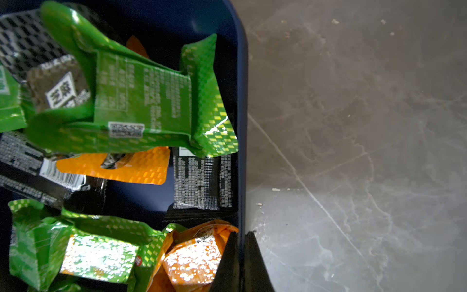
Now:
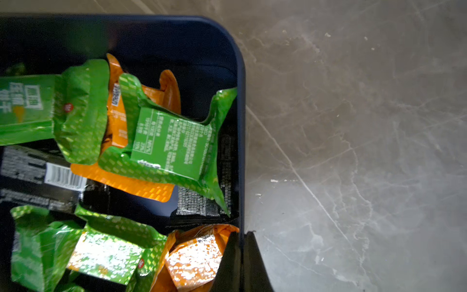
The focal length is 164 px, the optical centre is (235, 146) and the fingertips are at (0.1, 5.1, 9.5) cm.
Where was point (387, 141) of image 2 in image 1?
[410, 143]
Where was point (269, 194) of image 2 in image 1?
[271, 203]
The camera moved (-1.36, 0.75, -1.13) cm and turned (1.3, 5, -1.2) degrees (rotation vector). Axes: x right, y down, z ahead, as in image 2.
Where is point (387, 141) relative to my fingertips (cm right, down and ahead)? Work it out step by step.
Same point in image 1: (410, 143)
Lens distortion: small
Without the rotation = (410, 143) rotated by (-1.3, -5, 1.2) degrees = (382, 150)
Shift in y = 150 - 141 = 9 px, too small to triangulate
Depth by eye ≈ 13.6 cm
Right of the camera = (x - centre x) × depth / focal length = (387 - 235) × 13.6 / 164 = 12.6 cm
Down from the camera = (y - centre y) × depth / focal length = (141 - 146) × 13.6 / 164 = -0.4 cm
Offset = (right, down, depth) - fingertips = (12.6, -0.4, 13.6) - (0.1, 5.1, 9.5) = (12.5, -5.5, 4.1) cm
Between the fingers? no
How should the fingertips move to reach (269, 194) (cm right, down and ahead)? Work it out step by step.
Same point in image 1: (271, 203)
Lens distortion: small
Without the rotation = (271, 203) rotated by (-1.3, -5, 1.2) degrees = (255, 207)
Shift in x = 255 - 269 = -14 px
Pixels from centre = 255 - 235 = 20 px
Depth = (focal length × move right - pixels from centre × move ahead) / shift = (164 × (-1.36) - 20 × (-1.13)) / (-14) = (-223.04 - (-22.6)) / (-14) = -200.44 / (-14) = 14.3 cm
Right of the camera ≈ 2.9 cm
Down from the camera ≈ 3.9 cm
Offset = (right, down, depth) - fingertips = (2.9, 3.9, 14.3) - (0.1, 5.1, 9.5) = (2.8, -1.2, 4.8) cm
Between the fingers? no
